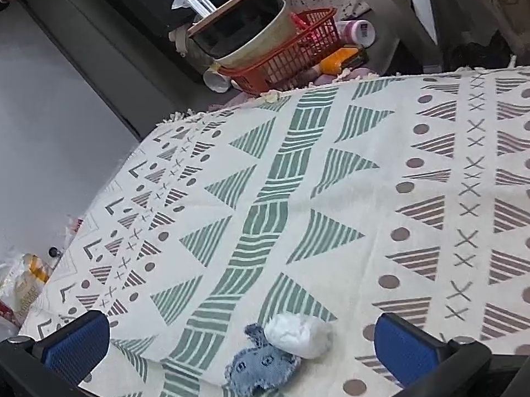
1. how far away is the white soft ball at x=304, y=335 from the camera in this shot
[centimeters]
28.9 centimeters
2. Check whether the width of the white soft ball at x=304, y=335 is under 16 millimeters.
no
